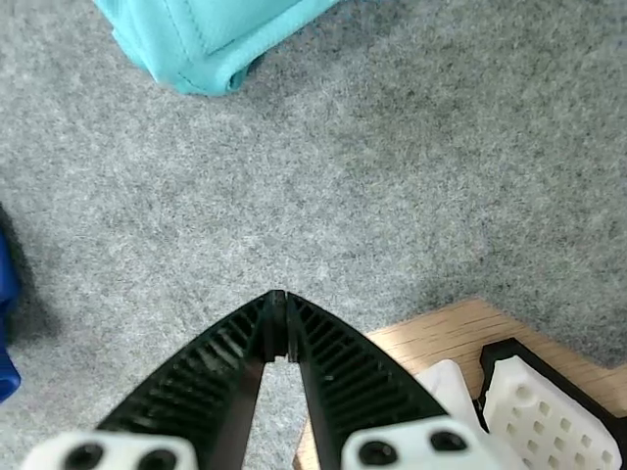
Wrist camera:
Operator: Which has the larger depth value, the teal shirt located at <206, 39> or the spot at pixel <371, 157>? Format: JSON
Robot: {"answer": "spot at pixel <371, 157>"}
Operator: Which has the larger depth value, the spot at pixel <466, 196> or the spot at pixel <286, 436>? Format: JSON
Robot: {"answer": "spot at pixel <286, 436>"}
Operator: Which has the larger depth value, the spot at pixel <149, 169> or the spot at pixel <275, 315>? Format: JSON
Robot: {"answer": "spot at pixel <149, 169>"}
Operator: From the camera, how far is the spot at pixel <445, 380> (m)? Format: JSON
Robot: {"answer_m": 0.160}
Operator: What depth does the camera see the spot at pixel <542, 305> at (m)? Format: JSON
Robot: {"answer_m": 0.177}
Operator: How far off is the teal shirt located at <206, 39> from the spot at pixel <286, 436> (m)? Format: JSON
Robot: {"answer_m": 0.173}
Operator: Distance from the spot at pixel <149, 169> to the spot at pixel <466, 196> (m)? Format: JSON
Robot: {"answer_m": 0.130}
Operator: Estimate how far the spot at pixel <371, 157> lies from the spot at pixel <275, 315> in the physical scene. Give it in m. Format: JSON
Robot: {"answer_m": 0.081}
